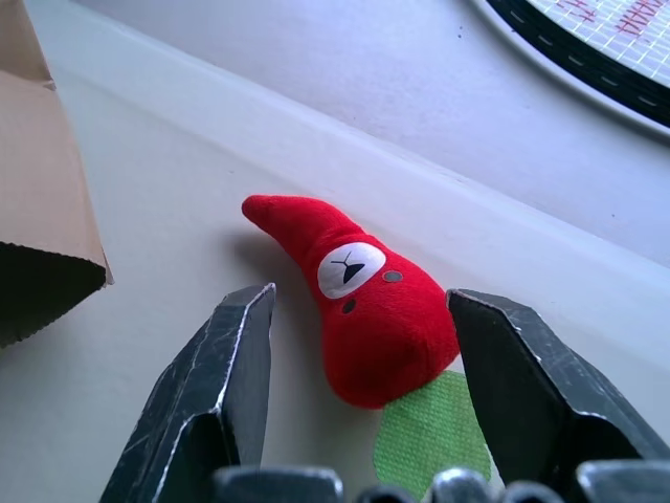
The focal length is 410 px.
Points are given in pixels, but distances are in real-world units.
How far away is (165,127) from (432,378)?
17.0 cm

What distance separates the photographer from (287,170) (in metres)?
0.193

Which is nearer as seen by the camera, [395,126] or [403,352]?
[403,352]

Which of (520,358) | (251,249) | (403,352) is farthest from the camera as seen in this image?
(251,249)

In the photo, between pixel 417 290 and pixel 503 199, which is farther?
pixel 503 199

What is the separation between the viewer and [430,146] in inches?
8.36

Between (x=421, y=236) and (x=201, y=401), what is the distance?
0.134 metres

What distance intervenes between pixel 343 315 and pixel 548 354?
0.203 ft

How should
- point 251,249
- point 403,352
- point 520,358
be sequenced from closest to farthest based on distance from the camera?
1. point 520,358
2. point 403,352
3. point 251,249

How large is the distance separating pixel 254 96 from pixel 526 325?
191 millimetres

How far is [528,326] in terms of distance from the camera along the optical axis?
0.073 metres

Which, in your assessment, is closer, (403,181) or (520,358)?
(520,358)

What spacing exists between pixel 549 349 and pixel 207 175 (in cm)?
15.8

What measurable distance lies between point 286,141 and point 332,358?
0.405 ft

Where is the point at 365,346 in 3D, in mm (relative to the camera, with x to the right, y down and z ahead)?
(10, 26, 112)

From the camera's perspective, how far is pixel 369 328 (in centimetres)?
11.3

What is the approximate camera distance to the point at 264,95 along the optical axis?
0.221 meters

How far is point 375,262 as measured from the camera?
0.130 meters

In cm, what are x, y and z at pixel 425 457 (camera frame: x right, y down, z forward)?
(2.6, 5.5, 11.0)

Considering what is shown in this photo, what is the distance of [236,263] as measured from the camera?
16.2 cm

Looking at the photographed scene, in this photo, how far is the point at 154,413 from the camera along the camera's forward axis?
0.198ft

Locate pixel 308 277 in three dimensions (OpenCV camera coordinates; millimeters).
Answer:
(-7, 9, 141)

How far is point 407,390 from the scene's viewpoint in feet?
0.367
